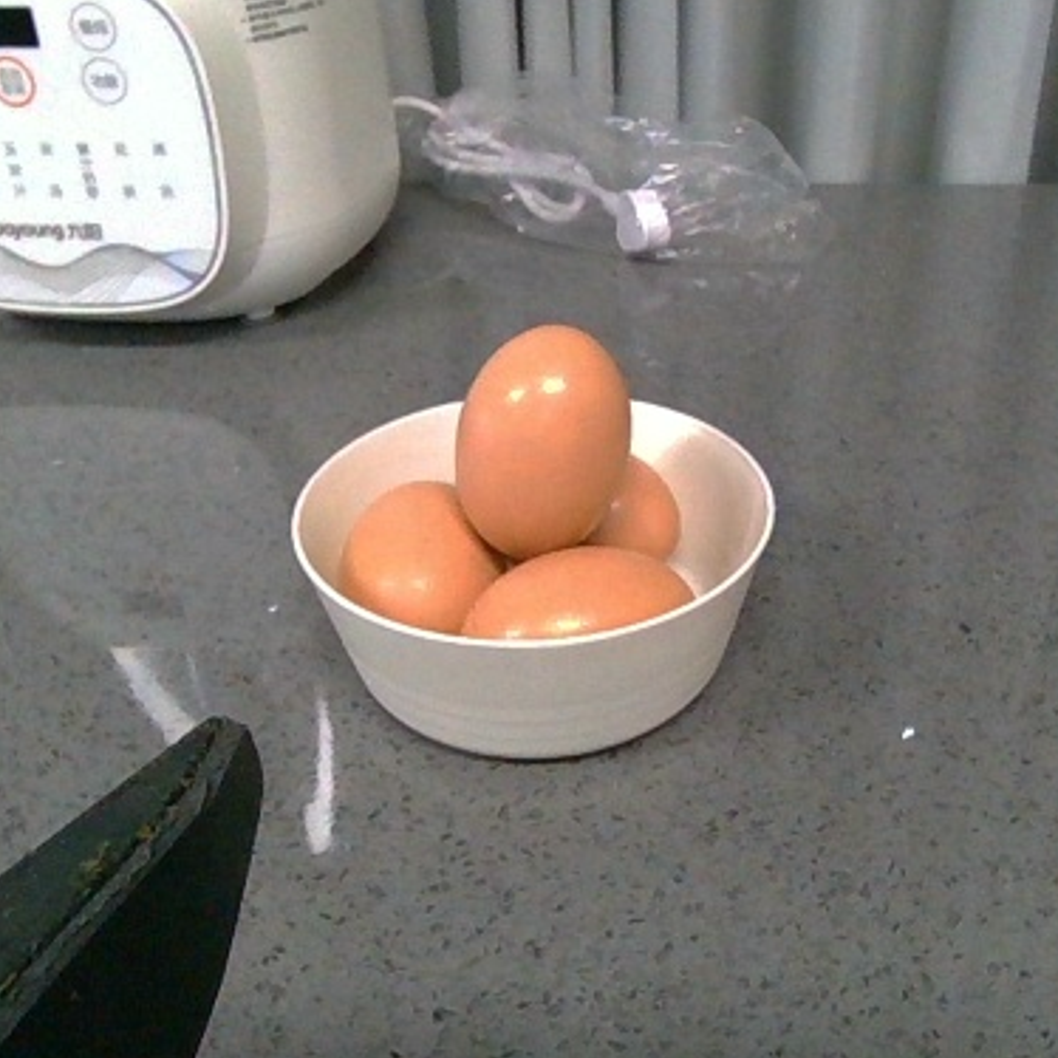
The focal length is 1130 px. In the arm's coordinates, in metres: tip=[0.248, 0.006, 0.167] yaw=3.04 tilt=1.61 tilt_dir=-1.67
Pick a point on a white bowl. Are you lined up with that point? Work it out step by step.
White bowl: pixel (499, 697)
Going straight down, the gripper lands: below the picture
Offset right in the picture: about -0.034 m
Offset up in the picture: about 0.117 m
Picture right, in the arm's axes = (cos(yaw), sin(yaw)) = (cos(3.04), sin(3.04)) = (-0.995, 0.101)
Picture up, in the arm's axes = (-sin(yaw), cos(yaw)) = (-0.101, -0.995)
Move = offset right * picture right + offset up * picture up = -0.034 * (-0.995, 0.101) + 0.117 * (-0.101, -0.995) = (0.022, -0.120) m
Goal = tip + move = (0.248, 0.006) + (0.022, -0.120) = (0.270, -0.114) m
Distance to move = sqrt(0.022^2 + (-0.120)^2) = 0.122 m
Lined up (within 0.02 m)? 0.122 >= 0.02, so no
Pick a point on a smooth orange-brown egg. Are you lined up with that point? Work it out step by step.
Smooth orange-brown egg: pixel (541, 420)
Going straight down, the gripper lands: below the picture
Offset right in the picture: about -0.025 m
Offset up in the picture: about 0.158 m
Picture right, in the arm's axes = (cos(yaw), sin(yaw)) = (cos(3.04), sin(3.04)) = (-0.995, 0.101)
Picture up, in the arm's axes = (-sin(yaw), cos(yaw)) = (-0.101, -0.995)
Move = offset right * picture right + offset up * picture up = -0.025 * (-0.995, 0.101) + 0.158 * (-0.101, -0.995) = (0.009, -0.160) m
Goal = tip + move = (0.248, 0.006) + (0.009, -0.160) = (0.257, -0.154) m
Distance to move = sqrt(0.009^2 + (-0.160)^2) = 0.160 m
Lined up (within 0.02 m)? 0.160 >= 0.02, so no
